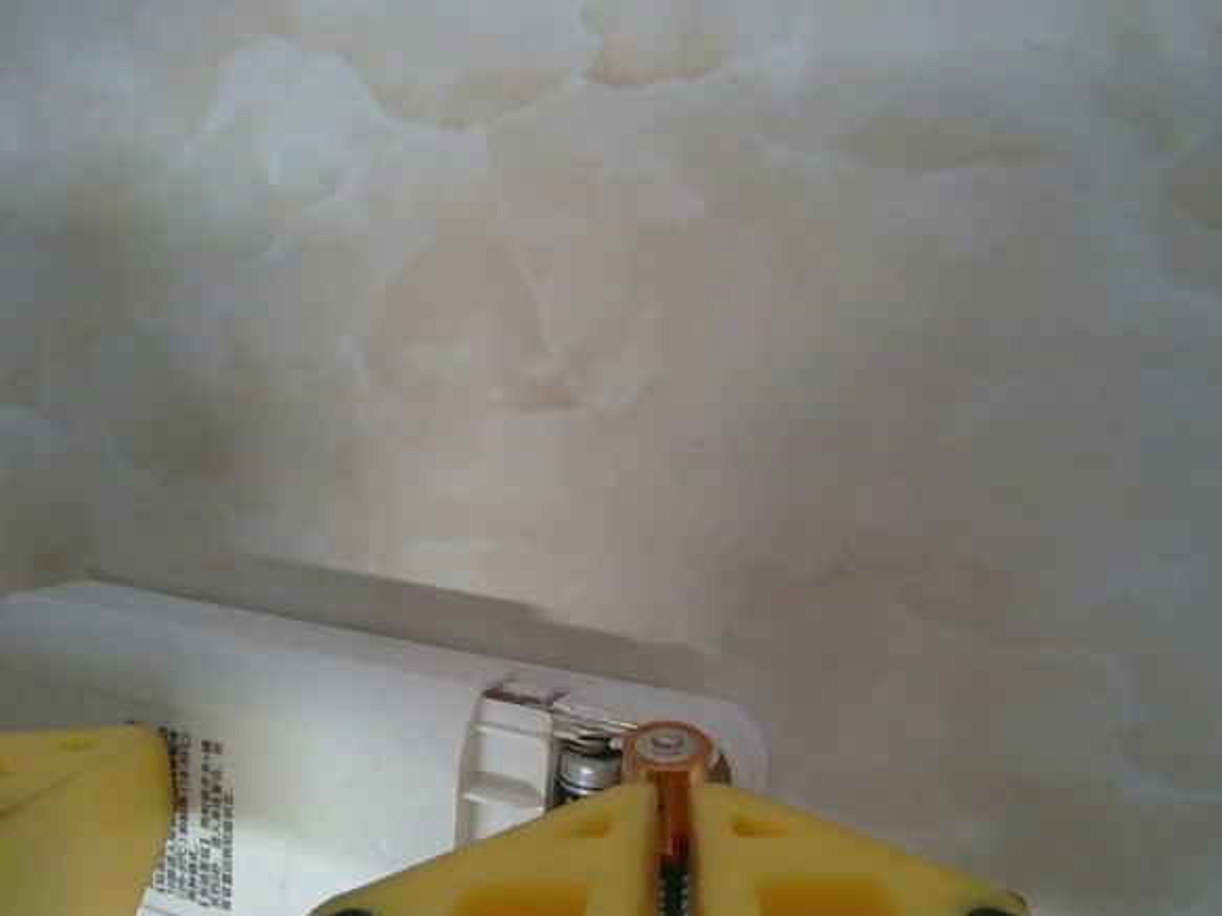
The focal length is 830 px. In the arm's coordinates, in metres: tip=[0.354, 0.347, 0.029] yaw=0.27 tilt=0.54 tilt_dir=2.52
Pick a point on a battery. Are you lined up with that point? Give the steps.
Battery: pixel (667, 753)
Going straight down, the gripper lands at: (712, 783)
Error right in the picture ≈ -0.001 m
Error up in the picture ≈ 0.007 m
Picture right, in the arm's axes = (cos(yaw), sin(yaw)) = (cos(0.27), sin(0.27)) = (0.964, 0.267)
Picture up, in the arm's axes = (-sin(yaw), cos(yaw)) = (-0.267, 0.964)
Move = error right × picture right + error up × picture up = -0.001 × (0.964, 0.267) + 0.007 × (-0.267, 0.964) = (-0.003, 0.006) m
Goal = tip + move = (0.354, 0.347) + (-0.003, 0.006) = (0.351, 0.353) m
Length of the move = √((-0.003)² + 0.006²) = 0.007 m
Lined up (within 0.02 m)? 0.007 < 0.02, so yes
